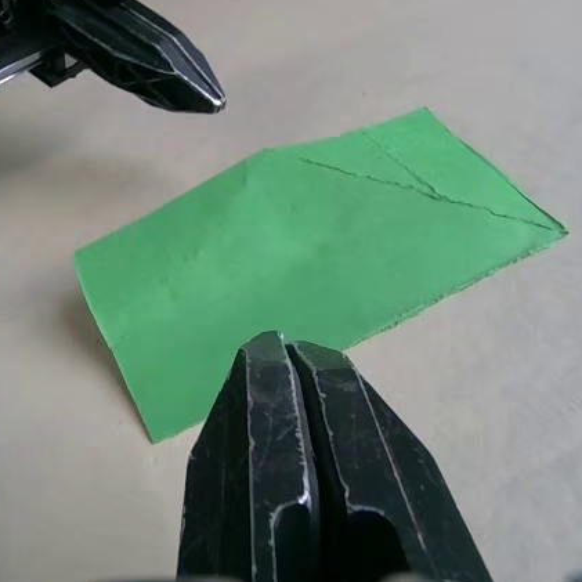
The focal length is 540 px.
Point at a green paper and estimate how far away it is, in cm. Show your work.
Location: (324, 242)
Endpoints: (110, 346), (484, 160)
Span in pixels = √((484 - 110)² + (346 - 160)²) = 418 px
Actual span ≈ 15.5 cm
Distance = focal length · actual span / span in pixels = 540 · 15.5 / 418 = 20.0 cm
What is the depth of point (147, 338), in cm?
19.1
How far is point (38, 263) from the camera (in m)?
0.239
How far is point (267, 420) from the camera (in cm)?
6.6
